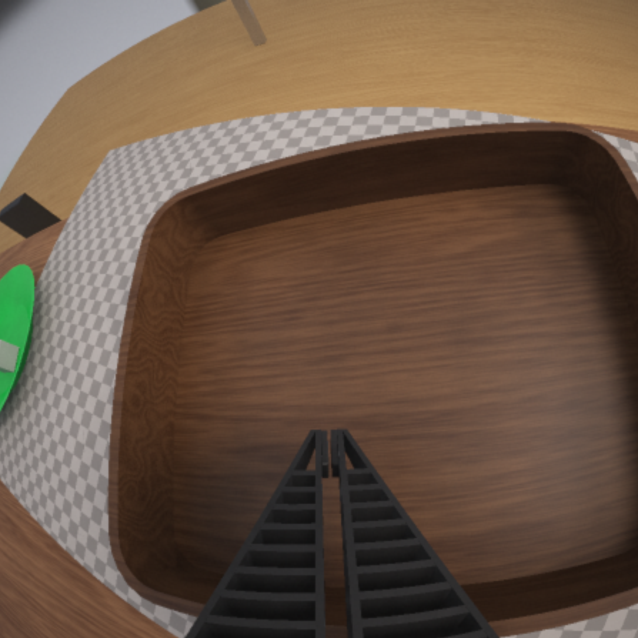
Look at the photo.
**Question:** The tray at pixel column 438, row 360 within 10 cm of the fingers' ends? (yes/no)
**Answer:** Yes

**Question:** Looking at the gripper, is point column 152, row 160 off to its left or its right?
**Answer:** Left

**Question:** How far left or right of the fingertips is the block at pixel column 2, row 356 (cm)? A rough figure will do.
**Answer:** Left by 28 cm

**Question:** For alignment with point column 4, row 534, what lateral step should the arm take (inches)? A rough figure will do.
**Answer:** Left by 11 in

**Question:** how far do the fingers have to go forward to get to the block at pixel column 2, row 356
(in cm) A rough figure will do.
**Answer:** 11 cm

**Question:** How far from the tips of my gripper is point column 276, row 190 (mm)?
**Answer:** 124 mm

